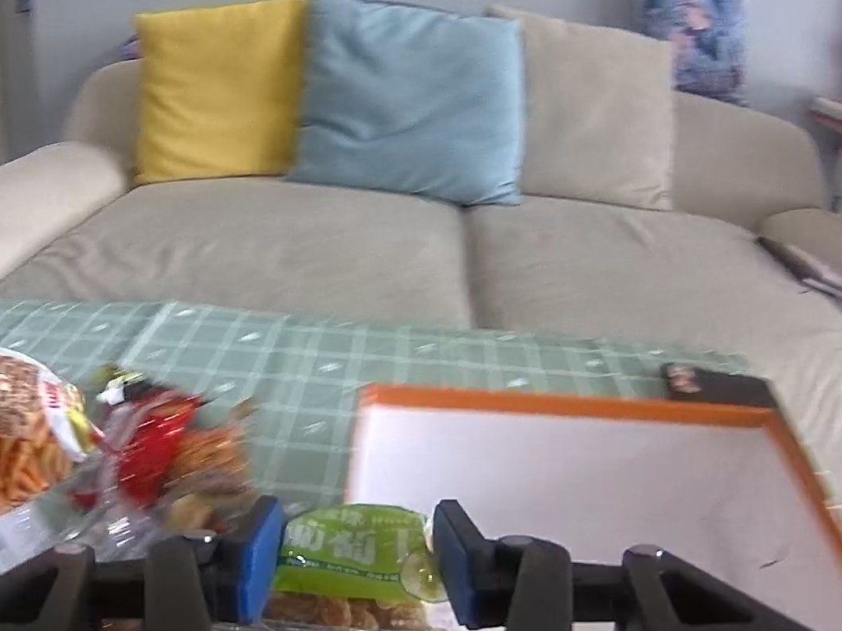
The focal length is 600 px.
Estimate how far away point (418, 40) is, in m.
1.018
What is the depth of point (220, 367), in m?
0.597
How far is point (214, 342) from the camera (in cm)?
63.8
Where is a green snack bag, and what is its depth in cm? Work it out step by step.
Pixel: (339, 550)
Opposite edges: (358, 598), (367, 505)
Apparent span = √((367 - 358)² + (598 - 505)²) = 93 px
True span ≈ 2.3 cm
Depth = focal length · true span / apparent span = 600 · 2.3 / 93 = 14.8 cm
